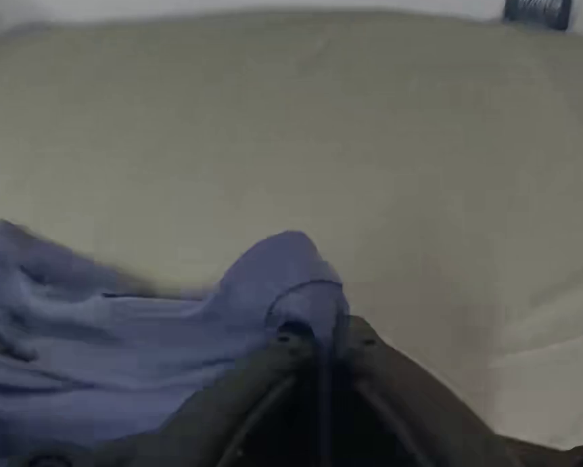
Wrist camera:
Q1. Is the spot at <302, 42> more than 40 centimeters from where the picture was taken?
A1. Yes

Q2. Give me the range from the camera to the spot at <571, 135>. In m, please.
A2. 0.468 meters

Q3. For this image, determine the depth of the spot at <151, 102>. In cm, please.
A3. 65.3 centimeters

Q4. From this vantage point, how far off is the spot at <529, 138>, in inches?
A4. 18.9 inches

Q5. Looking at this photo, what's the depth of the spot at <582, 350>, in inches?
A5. 11.7 inches

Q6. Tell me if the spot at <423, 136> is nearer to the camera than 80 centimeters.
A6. Yes

